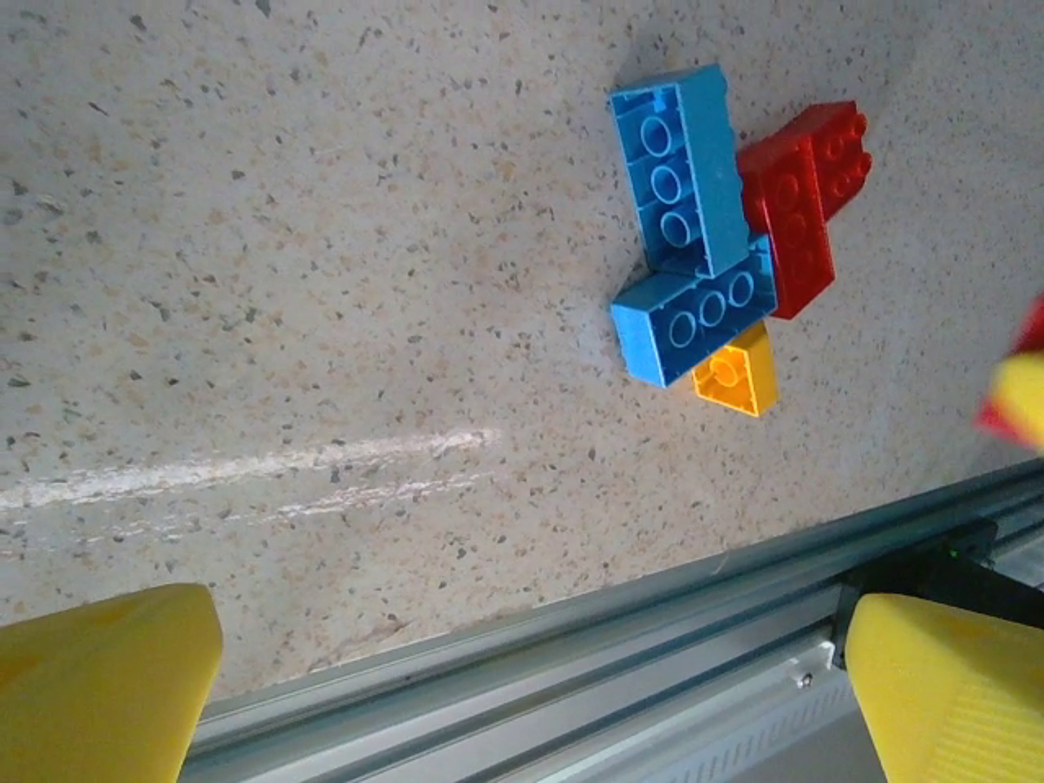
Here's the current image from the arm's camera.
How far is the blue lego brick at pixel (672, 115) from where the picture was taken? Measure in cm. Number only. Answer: 19.6
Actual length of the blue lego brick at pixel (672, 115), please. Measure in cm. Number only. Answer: 6.5
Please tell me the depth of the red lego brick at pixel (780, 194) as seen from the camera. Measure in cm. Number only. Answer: 23.5
